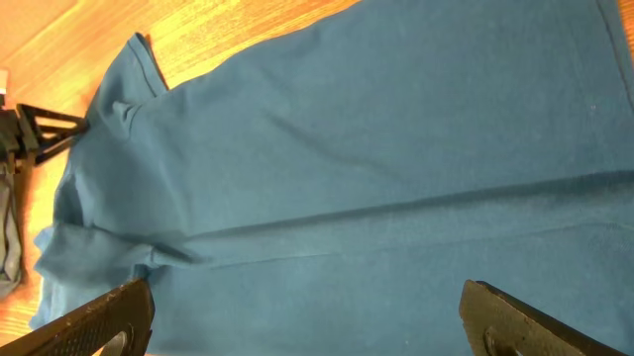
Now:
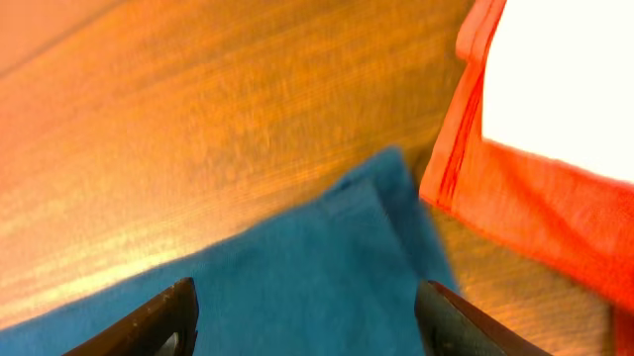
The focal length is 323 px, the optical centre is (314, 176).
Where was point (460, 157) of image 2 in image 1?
out of view
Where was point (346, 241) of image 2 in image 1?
out of view
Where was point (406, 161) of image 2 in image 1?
out of view
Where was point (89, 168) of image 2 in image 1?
out of view
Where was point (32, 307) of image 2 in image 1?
[270, 34]
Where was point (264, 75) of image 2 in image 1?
out of view
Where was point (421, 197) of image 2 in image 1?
out of view
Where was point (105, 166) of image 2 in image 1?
out of view
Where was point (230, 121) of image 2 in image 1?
out of view
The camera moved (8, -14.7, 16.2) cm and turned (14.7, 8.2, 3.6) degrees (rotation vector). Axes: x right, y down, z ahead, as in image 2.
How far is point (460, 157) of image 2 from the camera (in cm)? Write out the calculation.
Match in image 1: out of view, so can't triangulate
Depth ≈ 14.2 cm
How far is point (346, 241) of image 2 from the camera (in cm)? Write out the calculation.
Match in image 1: out of view, so can't triangulate
Depth ≈ 15.7 cm
